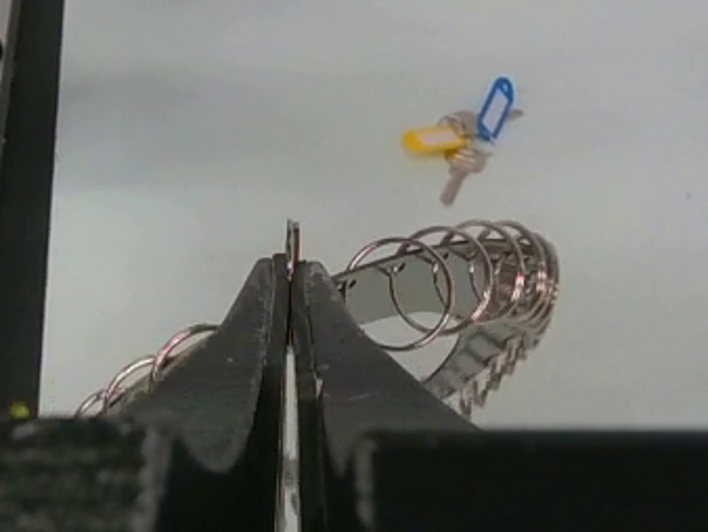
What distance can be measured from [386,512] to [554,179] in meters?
0.526

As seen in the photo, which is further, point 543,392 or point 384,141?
point 384,141

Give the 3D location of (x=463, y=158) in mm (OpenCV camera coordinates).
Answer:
(72, -72, 542)

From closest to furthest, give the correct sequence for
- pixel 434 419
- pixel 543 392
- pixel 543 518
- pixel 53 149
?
pixel 543 518, pixel 434 419, pixel 543 392, pixel 53 149

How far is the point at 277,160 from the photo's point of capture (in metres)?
0.534

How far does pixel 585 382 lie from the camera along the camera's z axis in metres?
0.461

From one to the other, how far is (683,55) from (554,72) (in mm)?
103

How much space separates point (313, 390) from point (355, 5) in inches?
22.73

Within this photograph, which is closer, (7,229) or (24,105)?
(7,229)

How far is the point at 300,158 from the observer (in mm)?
536

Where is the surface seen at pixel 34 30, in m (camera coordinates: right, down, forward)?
(-0.243, -0.179, 0.593)

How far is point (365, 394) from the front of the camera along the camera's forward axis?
0.088 meters

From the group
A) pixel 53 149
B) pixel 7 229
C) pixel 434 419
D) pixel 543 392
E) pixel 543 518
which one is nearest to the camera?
pixel 543 518

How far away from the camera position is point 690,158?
557 mm

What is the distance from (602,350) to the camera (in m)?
0.473

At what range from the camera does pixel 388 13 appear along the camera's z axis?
62.0 cm

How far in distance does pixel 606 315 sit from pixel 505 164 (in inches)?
4.75

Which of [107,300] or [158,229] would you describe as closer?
[107,300]

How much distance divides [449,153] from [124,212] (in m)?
0.214

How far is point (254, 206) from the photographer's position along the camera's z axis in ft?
1.679

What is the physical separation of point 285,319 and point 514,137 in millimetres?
469

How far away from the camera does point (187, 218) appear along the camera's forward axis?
50.2 cm

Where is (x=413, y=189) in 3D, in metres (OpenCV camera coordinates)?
(0.038, -0.050, 0.528)
